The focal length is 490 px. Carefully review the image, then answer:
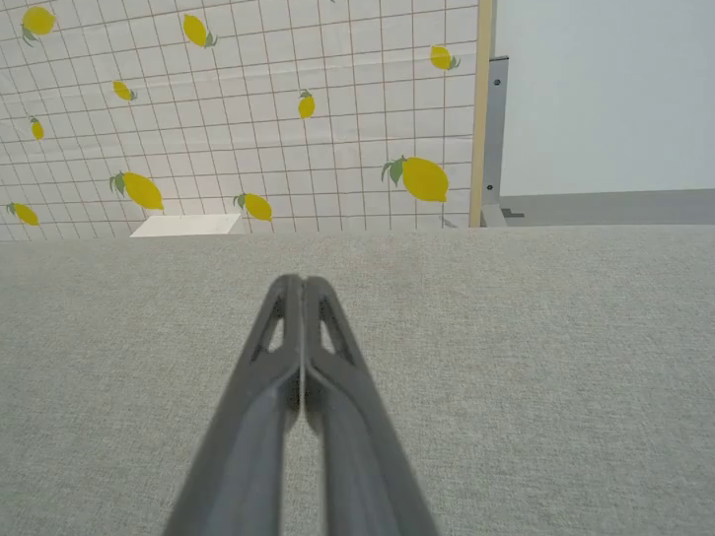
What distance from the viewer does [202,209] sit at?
1013 mm

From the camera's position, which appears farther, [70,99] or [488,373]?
[70,99]

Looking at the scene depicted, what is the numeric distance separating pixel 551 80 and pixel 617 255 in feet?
2.404

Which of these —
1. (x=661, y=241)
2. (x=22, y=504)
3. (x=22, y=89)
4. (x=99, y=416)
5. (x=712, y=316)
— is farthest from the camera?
(x=22, y=89)

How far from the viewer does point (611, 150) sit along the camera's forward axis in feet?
3.450

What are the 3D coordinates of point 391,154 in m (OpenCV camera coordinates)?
(0.061, -0.209, 0.899)

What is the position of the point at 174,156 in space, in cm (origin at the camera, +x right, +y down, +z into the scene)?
(-37.5, -23.0, 95.0)

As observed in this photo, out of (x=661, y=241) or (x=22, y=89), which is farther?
(x=22, y=89)

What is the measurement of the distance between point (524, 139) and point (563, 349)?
0.864 meters

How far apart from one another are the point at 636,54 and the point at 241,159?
2.512 ft

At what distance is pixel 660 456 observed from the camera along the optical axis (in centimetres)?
22.4

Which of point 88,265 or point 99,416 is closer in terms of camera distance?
point 99,416

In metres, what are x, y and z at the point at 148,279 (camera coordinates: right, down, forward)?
(-0.170, 0.010, 0.378)

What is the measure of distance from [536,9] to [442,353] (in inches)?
34.32

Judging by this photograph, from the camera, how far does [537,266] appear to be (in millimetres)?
367

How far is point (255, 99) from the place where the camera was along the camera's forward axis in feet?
2.848

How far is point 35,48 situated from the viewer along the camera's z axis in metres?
0.848

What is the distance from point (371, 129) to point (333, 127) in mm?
68

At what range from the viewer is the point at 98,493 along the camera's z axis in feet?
0.707

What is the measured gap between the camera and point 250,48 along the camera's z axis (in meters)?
0.820

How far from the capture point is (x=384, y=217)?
955mm

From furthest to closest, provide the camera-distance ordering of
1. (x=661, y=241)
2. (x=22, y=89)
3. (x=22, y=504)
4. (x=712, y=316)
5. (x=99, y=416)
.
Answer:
1. (x=22, y=89)
2. (x=661, y=241)
3. (x=712, y=316)
4. (x=99, y=416)
5. (x=22, y=504)
